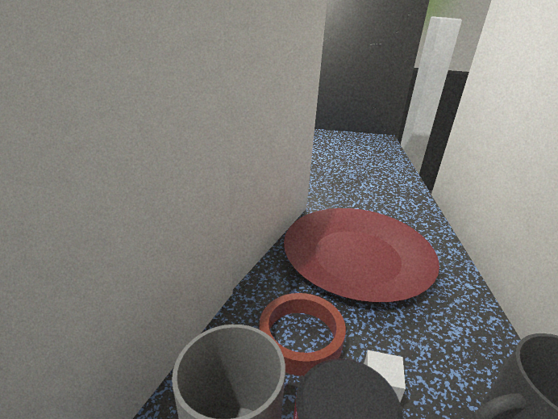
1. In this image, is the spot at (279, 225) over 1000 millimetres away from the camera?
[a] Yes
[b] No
[b] No
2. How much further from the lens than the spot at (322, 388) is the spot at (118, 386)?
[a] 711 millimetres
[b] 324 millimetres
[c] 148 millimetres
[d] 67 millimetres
[d] 67 millimetres
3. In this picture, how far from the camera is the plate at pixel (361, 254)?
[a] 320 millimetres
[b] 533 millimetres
[b] 533 millimetres
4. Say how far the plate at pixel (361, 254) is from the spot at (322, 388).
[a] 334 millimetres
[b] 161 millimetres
[a] 334 millimetres
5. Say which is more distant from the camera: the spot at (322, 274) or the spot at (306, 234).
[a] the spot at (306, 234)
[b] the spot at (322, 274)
[a] the spot at (306, 234)
